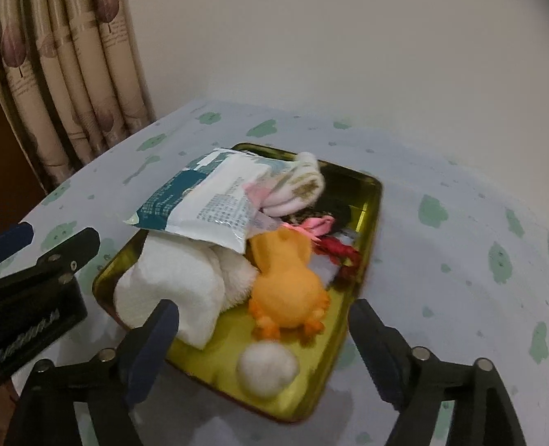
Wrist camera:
Query: In terms of depth, which comes first from the camera: the spot at pixel (129, 117) or the white pompom at (267, 370)?
Result: The white pompom at (267, 370).
Query: In terms of depth, which comes first from the camera: the counter at (449, 186) or the orange plush duck at (290, 284)?
Result: The orange plush duck.
Query: In terms of depth, which comes first from the camera: the spot at pixel (467, 326) or the folded white towel at (171, 288)?
Result: The folded white towel at (171, 288).
Query: In terms of depth, which comes first from the camera: the spot at pixel (220, 113) or the wipes packet at (199, 206)?
Result: The wipes packet at (199, 206).
Query: In terms of depth, which comes first from the camera: the spot at pixel (261, 269) or the spot at pixel (387, 139)?
Result: The spot at pixel (261, 269).
Query: In terms of depth, which comes first from the camera: the spot at pixel (217, 130) or the spot at pixel (111, 213)?
Result: The spot at pixel (111, 213).
Query: Calculate the distance from the folded white towel at (171, 288) to the orange plush duck at (290, 284).
Result: 79 mm.
